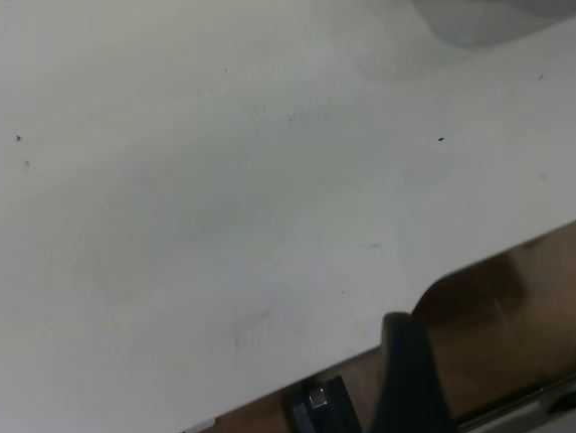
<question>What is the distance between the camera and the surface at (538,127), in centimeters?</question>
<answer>43</answer>
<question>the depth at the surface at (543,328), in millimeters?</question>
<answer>1224</answer>
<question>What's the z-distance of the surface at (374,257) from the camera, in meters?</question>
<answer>0.41</answer>
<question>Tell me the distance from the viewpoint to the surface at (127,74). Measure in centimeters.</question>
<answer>45</answer>
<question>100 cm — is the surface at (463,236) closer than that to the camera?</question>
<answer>yes</answer>
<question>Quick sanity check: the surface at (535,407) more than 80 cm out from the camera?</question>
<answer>yes</answer>
